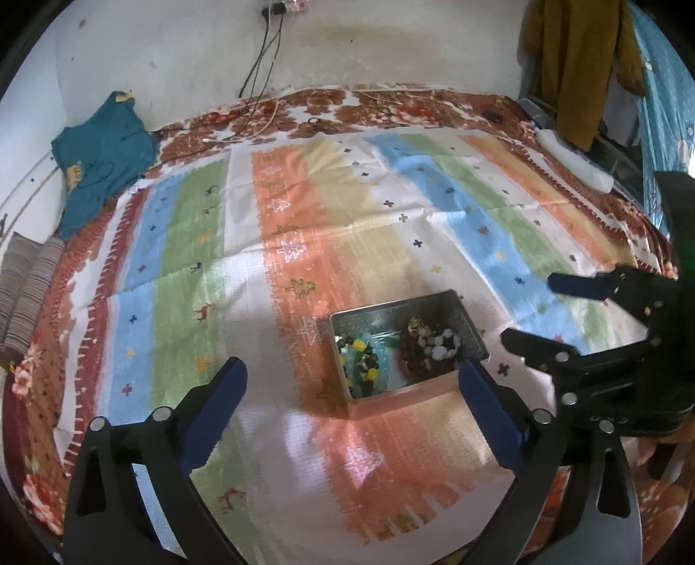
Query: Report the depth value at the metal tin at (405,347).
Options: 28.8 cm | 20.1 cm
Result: 28.8 cm
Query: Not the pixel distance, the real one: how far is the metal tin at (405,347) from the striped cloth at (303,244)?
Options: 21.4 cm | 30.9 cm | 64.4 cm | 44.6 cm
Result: 21.4 cm
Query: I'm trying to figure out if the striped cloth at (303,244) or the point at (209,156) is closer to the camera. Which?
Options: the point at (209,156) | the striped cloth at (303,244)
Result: the striped cloth at (303,244)
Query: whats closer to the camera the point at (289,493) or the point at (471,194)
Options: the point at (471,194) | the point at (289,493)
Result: the point at (289,493)
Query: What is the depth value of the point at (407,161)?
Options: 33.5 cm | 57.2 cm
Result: 57.2 cm
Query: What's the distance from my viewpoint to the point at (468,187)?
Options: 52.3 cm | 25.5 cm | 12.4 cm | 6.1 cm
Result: 52.3 cm
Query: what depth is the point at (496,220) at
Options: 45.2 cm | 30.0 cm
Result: 45.2 cm
